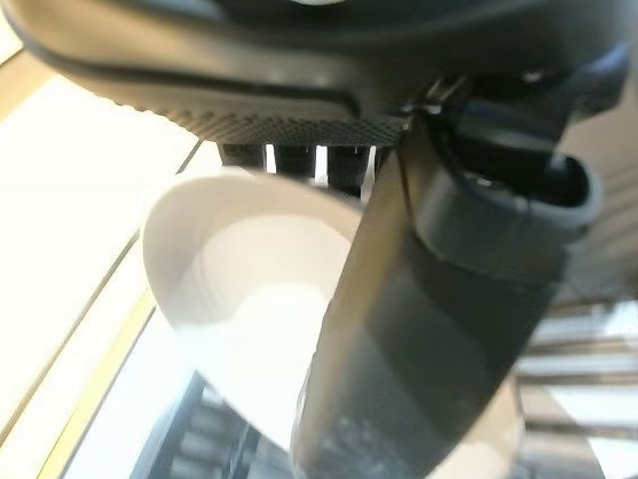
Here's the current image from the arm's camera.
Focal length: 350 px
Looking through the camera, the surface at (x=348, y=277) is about 2.8 in away.
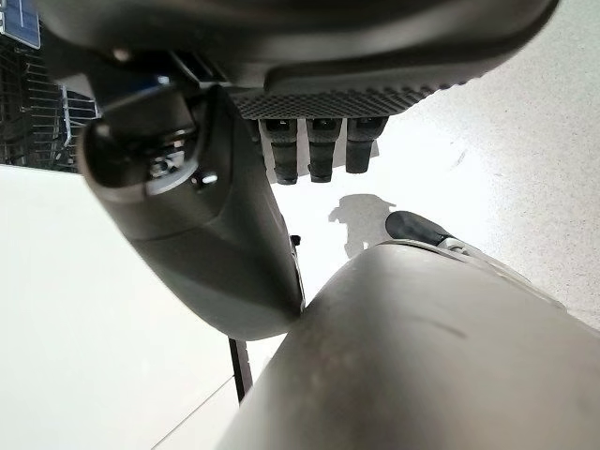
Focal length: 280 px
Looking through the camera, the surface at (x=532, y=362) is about 2.9 in away.
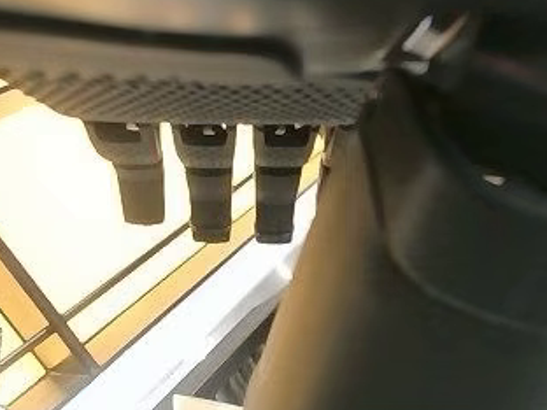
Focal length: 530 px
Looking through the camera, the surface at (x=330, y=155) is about 2.7 in away.
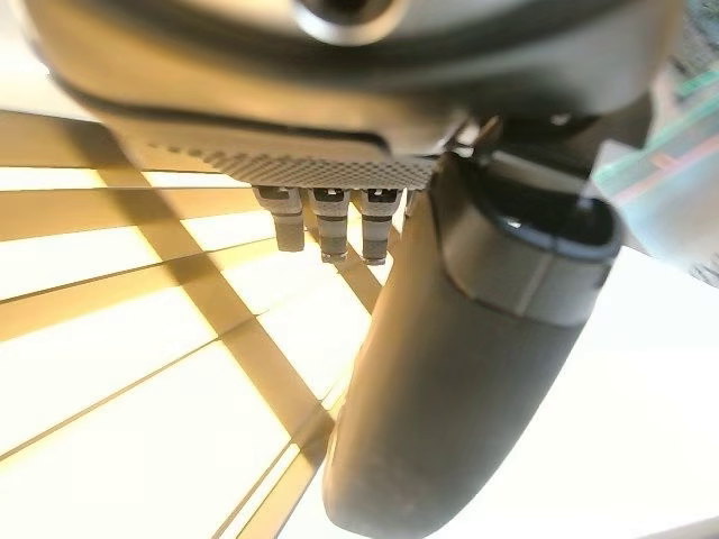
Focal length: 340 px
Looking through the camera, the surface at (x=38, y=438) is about 4.1 in away.
